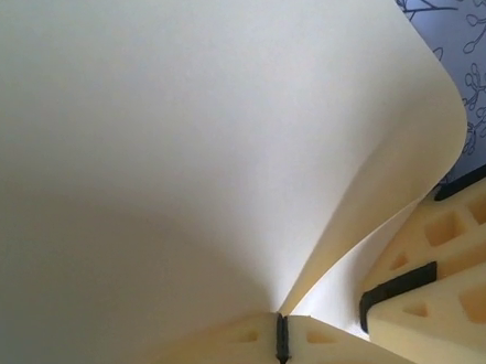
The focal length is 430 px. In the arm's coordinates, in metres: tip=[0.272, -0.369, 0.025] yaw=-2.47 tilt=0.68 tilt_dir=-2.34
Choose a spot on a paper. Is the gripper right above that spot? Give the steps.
Paper: at (171, 113)
Where the gripper would land: (264, 321)
Offset right in the image ≈ -0.017 m
Offset up in the image ≈ 0.051 m
Image right, in the arm's axes = (cos(yaw), sin(yaw)) = (cos(-2.47), sin(-2.47)) = (-0.783, -0.622)
Image up, in the arm's axes = (-sin(yaw), cos(yaw)) = (0.622, -0.783)
Move = offset right · image right + offset up · image up = -0.017 · (-0.783, -0.622) + 0.051 · (0.622, -0.783) = (0.045, -0.029) m
Goal = tip + move = (0.272, -0.369) + (0.045, -0.029) = (0.317, -0.398) m
Distance to move = √(0.045² + (-0.029)²) = 0.054 m
Lined up (within 0.02 m)? 0.054 ≥ 0.02, so no
